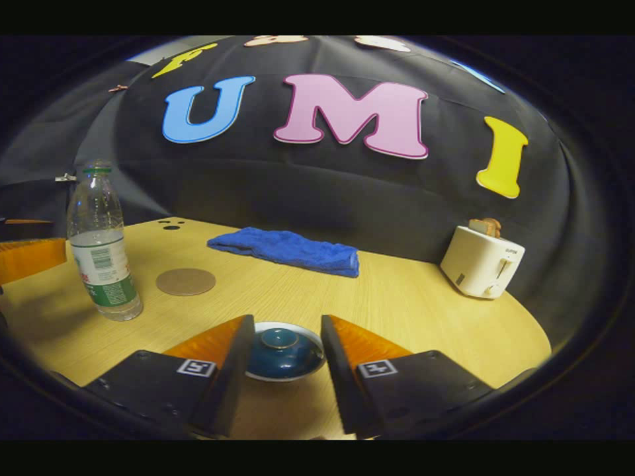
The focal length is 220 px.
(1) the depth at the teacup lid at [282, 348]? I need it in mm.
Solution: 126mm
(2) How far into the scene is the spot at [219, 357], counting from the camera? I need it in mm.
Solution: 77mm
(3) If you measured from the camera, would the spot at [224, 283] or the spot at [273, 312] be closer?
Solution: the spot at [273, 312]
